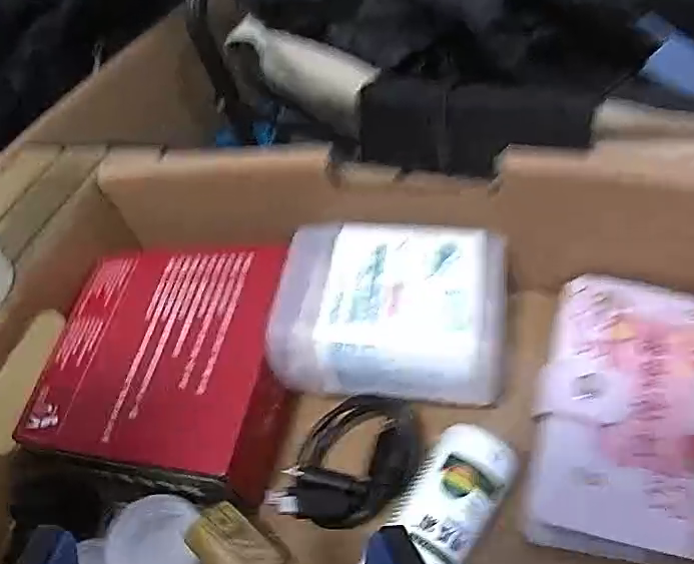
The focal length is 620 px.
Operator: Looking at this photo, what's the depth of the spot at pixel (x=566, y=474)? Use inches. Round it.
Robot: 7 inches.
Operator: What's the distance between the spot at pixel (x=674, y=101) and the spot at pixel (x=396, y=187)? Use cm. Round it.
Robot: 29 centimetres.
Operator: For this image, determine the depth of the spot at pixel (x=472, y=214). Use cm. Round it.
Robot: 24 centimetres.
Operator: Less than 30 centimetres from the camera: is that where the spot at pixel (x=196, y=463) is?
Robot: Yes.
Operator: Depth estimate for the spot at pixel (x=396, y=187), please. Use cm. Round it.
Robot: 24 centimetres.
